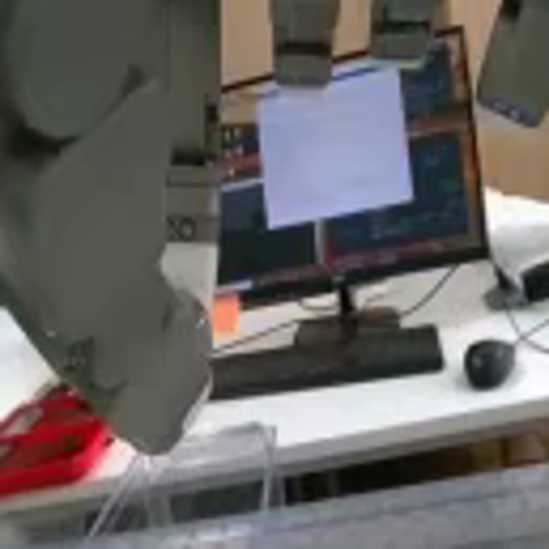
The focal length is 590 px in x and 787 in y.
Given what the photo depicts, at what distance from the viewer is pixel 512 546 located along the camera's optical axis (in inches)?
14.37

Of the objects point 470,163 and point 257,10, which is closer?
point 470,163

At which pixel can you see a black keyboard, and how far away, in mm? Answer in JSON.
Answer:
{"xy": [329, 363], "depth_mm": 919}

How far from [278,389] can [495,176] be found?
1939 mm

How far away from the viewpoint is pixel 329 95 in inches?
42.67

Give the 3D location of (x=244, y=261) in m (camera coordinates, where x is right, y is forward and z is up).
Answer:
(-0.057, 1.115, 0.019)

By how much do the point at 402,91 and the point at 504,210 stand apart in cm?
25.5

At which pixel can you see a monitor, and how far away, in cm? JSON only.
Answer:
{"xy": [436, 193], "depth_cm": 104.3}

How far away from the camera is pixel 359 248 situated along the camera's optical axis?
42.15 inches

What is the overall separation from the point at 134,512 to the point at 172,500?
1.50 inches

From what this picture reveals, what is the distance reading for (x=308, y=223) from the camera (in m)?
1.09

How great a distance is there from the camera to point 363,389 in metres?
0.85

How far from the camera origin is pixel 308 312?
1266 millimetres

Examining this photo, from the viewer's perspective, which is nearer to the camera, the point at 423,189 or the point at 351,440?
the point at 351,440

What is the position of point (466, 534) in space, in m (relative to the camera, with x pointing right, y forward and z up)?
(0.126, 0.387, -0.129)

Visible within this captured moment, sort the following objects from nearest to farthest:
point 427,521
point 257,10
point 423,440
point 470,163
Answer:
point 427,521 → point 423,440 → point 470,163 → point 257,10

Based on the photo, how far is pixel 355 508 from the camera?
0.44 meters

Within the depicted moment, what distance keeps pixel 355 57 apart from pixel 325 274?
30.8 centimetres

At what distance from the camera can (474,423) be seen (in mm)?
711
